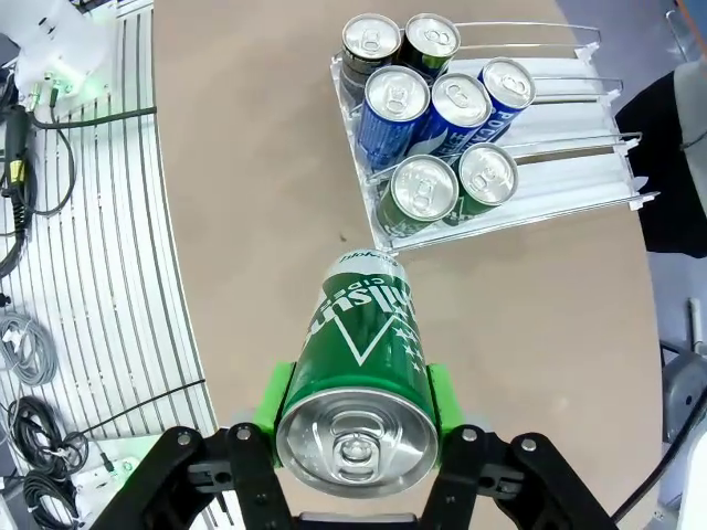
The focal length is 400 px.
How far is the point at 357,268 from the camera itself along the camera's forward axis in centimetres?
17.6

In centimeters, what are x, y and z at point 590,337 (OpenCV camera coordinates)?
(30.2, 7.9, 43.6)

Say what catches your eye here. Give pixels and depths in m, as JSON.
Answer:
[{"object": "dispenser", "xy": [574, 120], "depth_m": 0.438}, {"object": "green can", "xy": [359, 352], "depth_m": 0.114}]

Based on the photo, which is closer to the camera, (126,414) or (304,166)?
(304,166)

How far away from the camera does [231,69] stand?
427mm

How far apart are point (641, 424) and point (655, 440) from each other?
0.06 metres

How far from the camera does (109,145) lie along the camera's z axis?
0.55 m

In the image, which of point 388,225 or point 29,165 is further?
point 29,165

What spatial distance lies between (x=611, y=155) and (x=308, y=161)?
40.0 centimetres

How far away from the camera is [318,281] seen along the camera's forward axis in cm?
42.4

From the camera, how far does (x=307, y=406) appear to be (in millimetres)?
102

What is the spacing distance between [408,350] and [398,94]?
23.6 centimetres

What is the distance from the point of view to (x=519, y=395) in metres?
0.43

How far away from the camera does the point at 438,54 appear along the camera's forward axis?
309 mm

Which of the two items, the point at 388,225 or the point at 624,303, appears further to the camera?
the point at 624,303

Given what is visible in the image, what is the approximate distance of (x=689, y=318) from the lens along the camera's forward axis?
1384 mm

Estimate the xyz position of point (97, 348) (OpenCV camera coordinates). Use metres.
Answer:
(-0.404, 0.117, 0.535)

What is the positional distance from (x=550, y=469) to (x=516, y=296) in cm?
37.7
